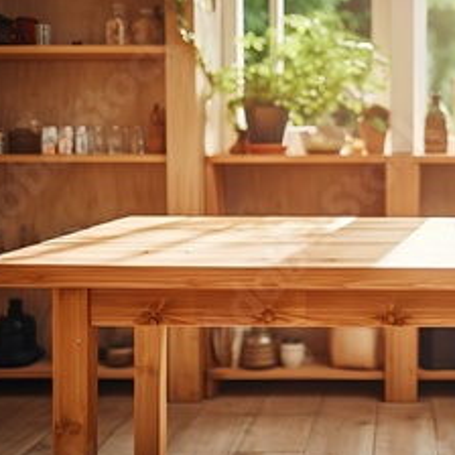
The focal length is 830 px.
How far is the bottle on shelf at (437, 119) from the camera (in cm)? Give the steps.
Edges: (436, 92), (436, 153)
Real size ≈ 24.5 cm
Apparent size = 153 - 92 = 61 px
Depth = focal length · real size / apparent size = 830 · 24.5 / 61 = 333.4 cm
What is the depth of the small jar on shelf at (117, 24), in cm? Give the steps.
Edges: (115, 3), (116, 45)
Real size ≈ 16.8 cm
Apparent size = √((116 - 115)² + (45 - 3)²) = 42 px
Depth = focal length · real size / apparent size = 830 · 16.8 / 42 = 332.0 cm
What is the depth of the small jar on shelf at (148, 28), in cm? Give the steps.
Edges: (146, 7), (146, 44)
Real size ≈ 15.0 cm
Apparent size = 44 - 7 = 37 px
Depth = focal length · real size / apparent size = 830 · 15.0 / 37 = 336.5 cm
